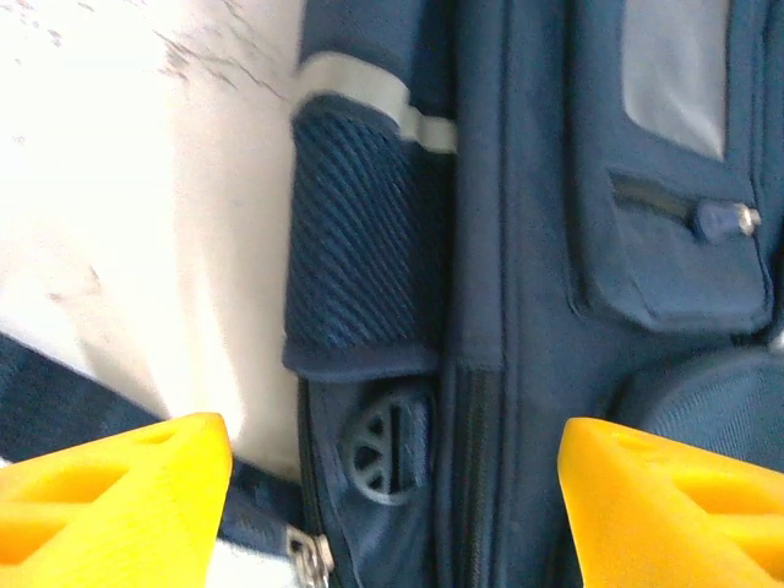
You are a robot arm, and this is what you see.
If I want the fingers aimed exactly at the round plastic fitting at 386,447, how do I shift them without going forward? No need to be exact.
Left by 0 centimetres, then down by 3 centimetres.
